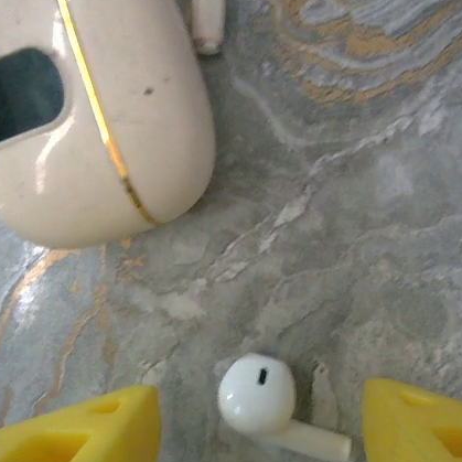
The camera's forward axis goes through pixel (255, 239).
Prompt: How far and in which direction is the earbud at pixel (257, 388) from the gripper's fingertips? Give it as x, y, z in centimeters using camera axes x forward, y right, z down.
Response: -0.5, -0.1, -0.5

